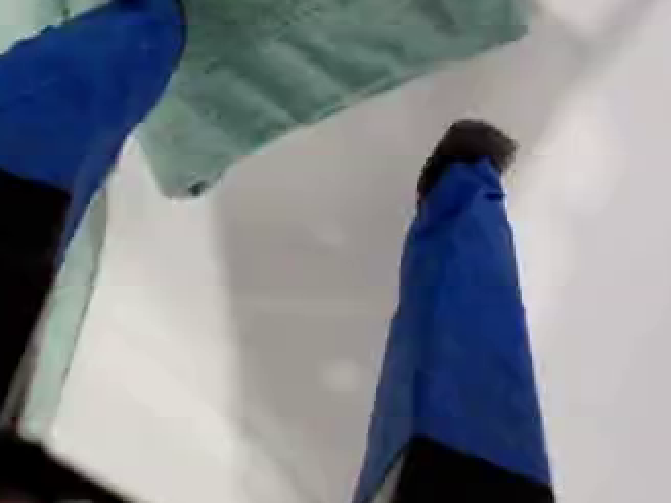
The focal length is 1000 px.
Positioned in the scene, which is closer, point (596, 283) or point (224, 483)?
point (596, 283)

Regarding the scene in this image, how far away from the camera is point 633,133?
0.187m

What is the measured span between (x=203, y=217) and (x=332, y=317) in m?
0.038

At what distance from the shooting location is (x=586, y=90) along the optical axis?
0.604 ft

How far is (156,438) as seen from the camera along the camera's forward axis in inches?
11.24

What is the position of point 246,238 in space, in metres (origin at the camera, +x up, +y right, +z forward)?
(0.003, -0.020, 0.231)

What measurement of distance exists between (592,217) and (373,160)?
4.6 cm

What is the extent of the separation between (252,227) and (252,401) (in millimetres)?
57

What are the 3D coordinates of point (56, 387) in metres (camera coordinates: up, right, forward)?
(-0.037, -0.075, 0.282)

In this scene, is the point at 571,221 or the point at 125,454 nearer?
the point at 571,221

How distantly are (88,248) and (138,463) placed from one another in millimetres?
77

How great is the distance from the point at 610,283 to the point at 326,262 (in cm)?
6.3

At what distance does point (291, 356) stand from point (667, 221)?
0.327 feet

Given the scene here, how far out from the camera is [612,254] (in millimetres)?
203

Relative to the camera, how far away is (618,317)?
0.212m

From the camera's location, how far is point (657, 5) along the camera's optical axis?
172 mm

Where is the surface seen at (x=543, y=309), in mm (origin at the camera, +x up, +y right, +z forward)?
(-13, 45, 217)

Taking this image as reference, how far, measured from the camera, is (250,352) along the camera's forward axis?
254 mm

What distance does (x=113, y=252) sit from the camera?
248 mm

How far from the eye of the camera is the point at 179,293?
250 millimetres
